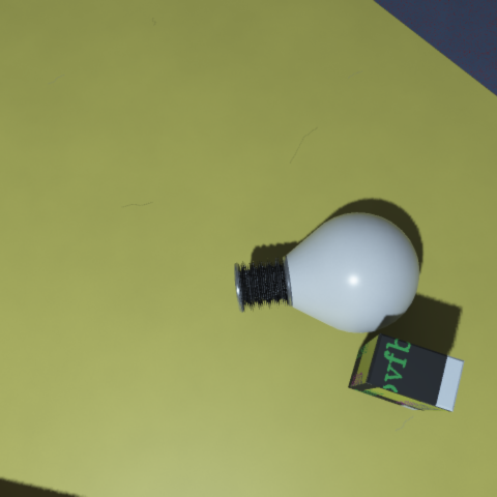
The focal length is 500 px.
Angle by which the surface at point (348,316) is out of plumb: 29°
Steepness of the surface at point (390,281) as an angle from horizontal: 31°
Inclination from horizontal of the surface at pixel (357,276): 20°
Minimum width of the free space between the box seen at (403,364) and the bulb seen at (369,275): 0.5 centimeters
